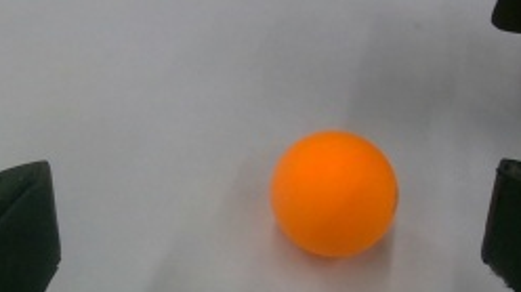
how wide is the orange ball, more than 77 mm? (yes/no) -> no
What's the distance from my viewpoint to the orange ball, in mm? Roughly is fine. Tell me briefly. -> The depth of the orange ball is 133 mm.
